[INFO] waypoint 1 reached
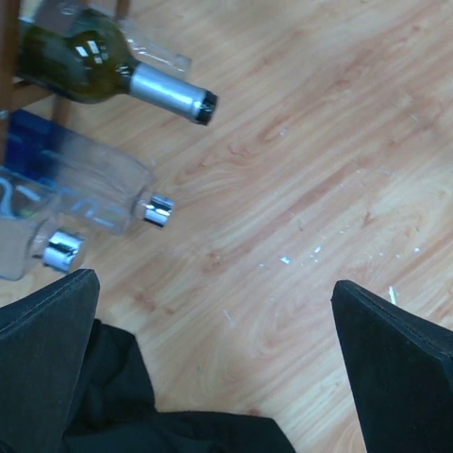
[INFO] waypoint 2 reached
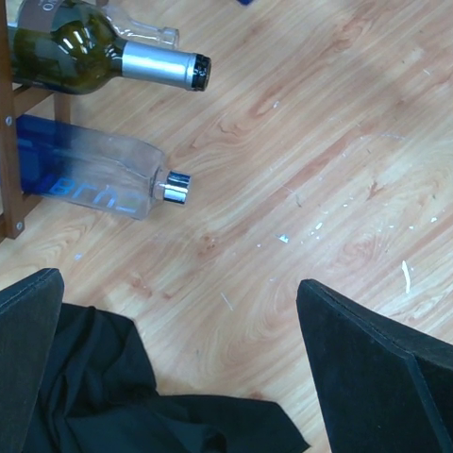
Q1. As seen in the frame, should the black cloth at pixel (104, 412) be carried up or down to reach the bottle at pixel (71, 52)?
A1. up

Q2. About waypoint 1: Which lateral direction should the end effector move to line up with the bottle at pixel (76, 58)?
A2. left

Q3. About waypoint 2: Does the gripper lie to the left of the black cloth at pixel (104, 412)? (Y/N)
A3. N

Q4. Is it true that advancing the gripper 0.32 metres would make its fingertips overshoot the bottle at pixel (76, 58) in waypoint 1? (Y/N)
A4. Y

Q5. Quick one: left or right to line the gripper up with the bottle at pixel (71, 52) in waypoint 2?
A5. left

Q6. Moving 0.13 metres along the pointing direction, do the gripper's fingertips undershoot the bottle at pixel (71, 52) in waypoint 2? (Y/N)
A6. Y

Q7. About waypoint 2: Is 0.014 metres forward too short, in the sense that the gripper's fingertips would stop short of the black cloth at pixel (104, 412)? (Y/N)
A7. Y

